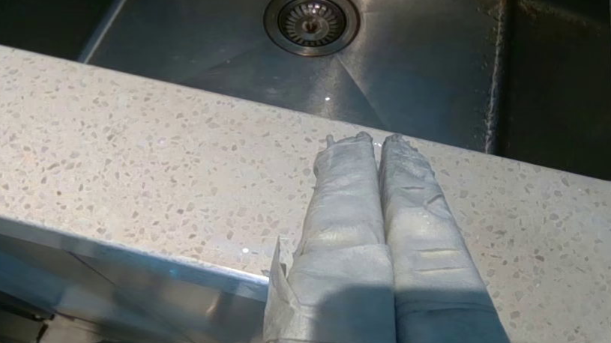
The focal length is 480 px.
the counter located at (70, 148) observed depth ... 260mm
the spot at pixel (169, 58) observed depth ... 576mm
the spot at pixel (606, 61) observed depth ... 314mm
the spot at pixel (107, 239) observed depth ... 238mm
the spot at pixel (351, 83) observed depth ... 557mm
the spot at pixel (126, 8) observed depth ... 611mm
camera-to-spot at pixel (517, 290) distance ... 221mm
